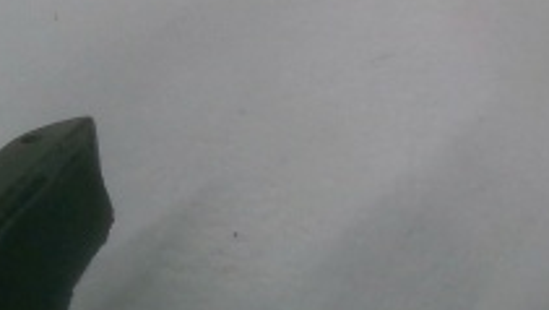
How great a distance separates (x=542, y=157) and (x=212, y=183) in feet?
0.260

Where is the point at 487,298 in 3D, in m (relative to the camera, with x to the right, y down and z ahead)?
(0.045, 0.030, 0.119)

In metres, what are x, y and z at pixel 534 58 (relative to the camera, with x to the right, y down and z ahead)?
(0.070, -0.026, 0.148)

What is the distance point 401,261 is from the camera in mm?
122

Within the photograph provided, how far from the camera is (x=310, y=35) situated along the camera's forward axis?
149 millimetres

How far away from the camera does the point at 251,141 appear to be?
0.134m

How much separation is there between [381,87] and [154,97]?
5.6 centimetres

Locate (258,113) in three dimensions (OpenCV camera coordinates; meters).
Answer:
(-0.004, -0.010, 0.137)

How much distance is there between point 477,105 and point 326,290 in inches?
2.40

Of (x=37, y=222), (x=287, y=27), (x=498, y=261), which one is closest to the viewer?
(x=37, y=222)

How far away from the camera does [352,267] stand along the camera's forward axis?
121mm

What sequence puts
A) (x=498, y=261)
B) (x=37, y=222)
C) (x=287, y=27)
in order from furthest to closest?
(x=287, y=27) > (x=498, y=261) > (x=37, y=222)

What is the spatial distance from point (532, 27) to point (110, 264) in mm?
125

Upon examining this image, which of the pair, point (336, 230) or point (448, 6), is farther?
point (448, 6)

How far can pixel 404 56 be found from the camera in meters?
0.147

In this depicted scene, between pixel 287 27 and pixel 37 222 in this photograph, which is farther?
pixel 287 27

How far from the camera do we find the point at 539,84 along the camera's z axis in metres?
0.144

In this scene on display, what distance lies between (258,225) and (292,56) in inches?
1.83

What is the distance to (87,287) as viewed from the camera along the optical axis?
0.118 metres

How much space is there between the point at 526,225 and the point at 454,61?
4.6cm

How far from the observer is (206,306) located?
0.384 feet

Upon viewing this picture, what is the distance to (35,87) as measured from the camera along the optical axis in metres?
0.139
